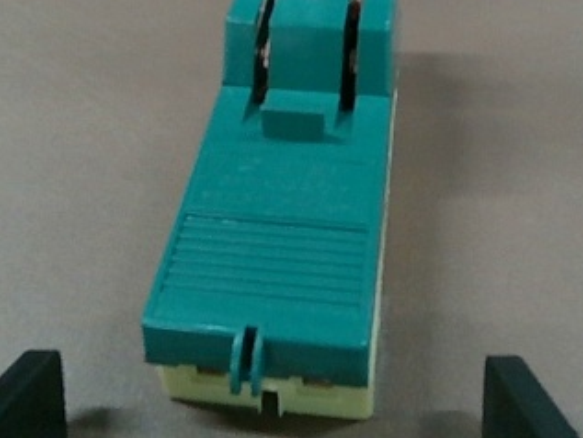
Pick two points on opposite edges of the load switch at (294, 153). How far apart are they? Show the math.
Actual size ≈ 4.4 cm
Edges: (199, 147), (390, 161)
Size in pixels = √((390 - 199)² + (161 - 147)²) = 192 px
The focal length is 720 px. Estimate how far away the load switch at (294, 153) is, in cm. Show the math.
Depth = focal length · actual size / size in pixels = 720 · 4.4 / 192 = 16.5 cm
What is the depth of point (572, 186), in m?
0.194
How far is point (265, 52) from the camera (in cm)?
18.2
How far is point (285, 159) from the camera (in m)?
0.161
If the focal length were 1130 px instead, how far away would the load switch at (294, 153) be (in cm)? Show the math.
Depth = focal length · actual size / size in pixels = 1130 · 4.4 / 192 = 25.9 cm
